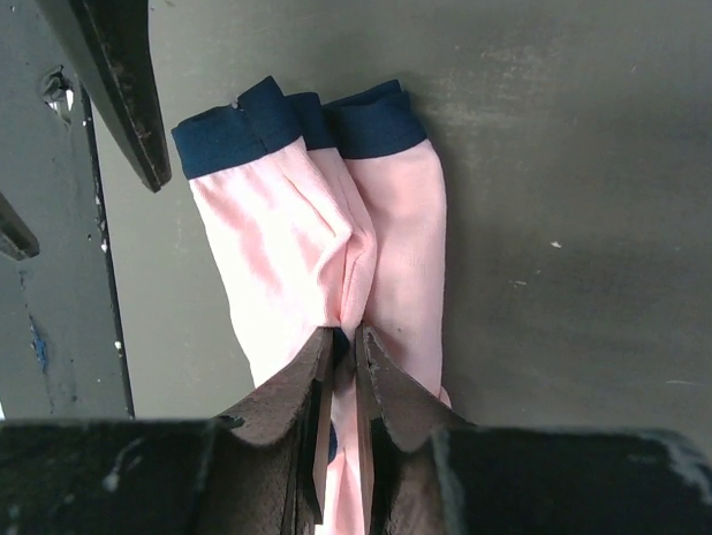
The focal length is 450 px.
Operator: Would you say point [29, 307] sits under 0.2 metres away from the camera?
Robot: No.
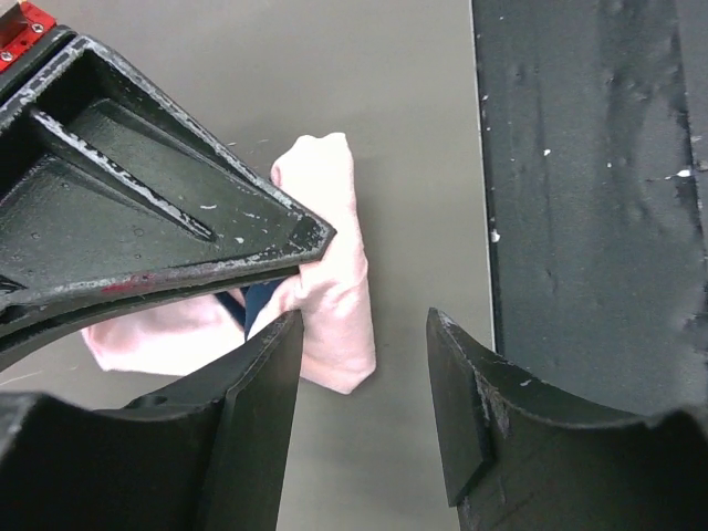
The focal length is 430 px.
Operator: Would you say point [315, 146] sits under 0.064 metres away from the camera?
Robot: No.
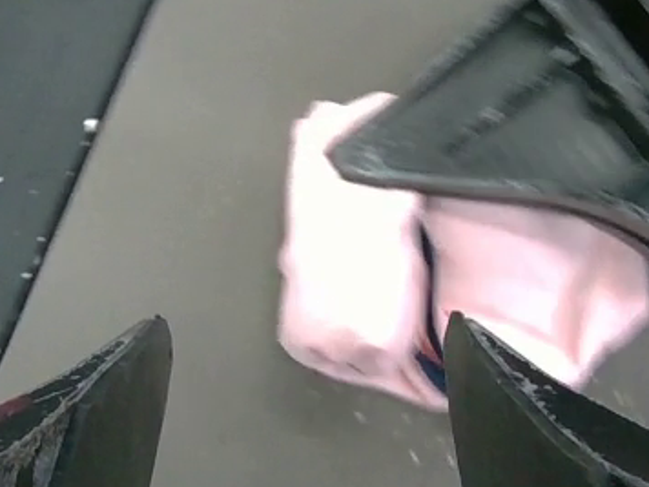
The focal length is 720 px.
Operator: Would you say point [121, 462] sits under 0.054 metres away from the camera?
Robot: No.
